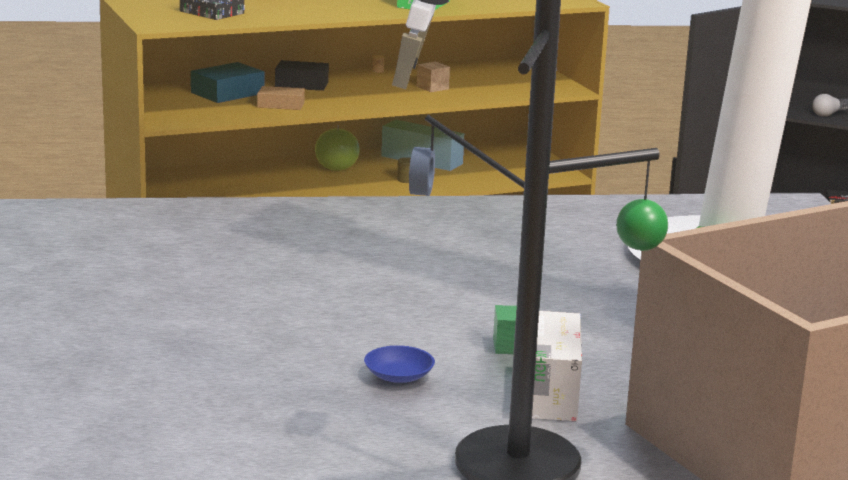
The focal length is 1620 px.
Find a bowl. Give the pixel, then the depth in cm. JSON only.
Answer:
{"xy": [399, 363], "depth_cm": 189.8}

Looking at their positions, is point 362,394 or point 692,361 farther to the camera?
point 362,394

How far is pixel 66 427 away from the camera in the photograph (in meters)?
1.731

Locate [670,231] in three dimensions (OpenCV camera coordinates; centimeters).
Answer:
(35.3, -1.2, 232.7)

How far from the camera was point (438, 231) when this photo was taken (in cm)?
231.9

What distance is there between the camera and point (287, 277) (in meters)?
2.139

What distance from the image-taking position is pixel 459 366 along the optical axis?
1907 millimetres

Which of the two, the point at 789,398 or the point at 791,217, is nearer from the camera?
the point at 789,398

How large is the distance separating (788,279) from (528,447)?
0.372 metres

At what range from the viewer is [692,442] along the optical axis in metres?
1.682

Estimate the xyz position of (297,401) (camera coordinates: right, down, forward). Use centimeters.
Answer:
(-14.1, 18.0, 180.7)

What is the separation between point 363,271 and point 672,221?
484 millimetres

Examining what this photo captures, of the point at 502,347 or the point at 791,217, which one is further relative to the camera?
the point at 502,347

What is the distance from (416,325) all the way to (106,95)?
3.655ft

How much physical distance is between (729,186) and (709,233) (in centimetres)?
18.6

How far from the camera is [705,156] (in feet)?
11.100

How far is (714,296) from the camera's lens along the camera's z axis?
1.614 m

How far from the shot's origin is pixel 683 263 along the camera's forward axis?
165.1cm
